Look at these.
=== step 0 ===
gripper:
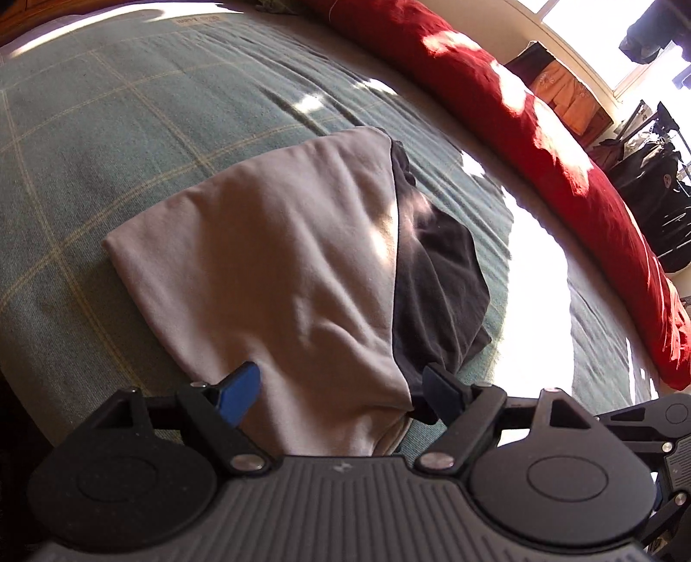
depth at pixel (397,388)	18 cm
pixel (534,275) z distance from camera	43 cm
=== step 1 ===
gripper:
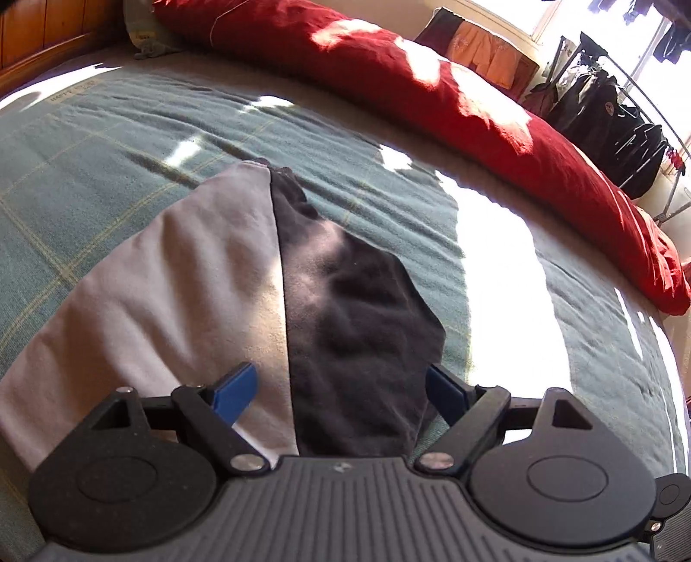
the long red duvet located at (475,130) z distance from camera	54 cm
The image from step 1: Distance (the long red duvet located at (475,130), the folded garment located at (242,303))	58 cm
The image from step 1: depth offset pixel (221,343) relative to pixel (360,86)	-38 cm
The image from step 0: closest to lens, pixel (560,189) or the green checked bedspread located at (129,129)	the green checked bedspread located at (129,129)
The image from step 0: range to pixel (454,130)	56 cm
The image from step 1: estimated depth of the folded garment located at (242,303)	18 cm
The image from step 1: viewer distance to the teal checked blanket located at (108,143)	27 cm
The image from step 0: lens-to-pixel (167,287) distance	17 cm
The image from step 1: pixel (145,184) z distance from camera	26 cm
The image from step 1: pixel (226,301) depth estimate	17 cm
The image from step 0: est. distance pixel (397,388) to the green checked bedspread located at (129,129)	31 cm
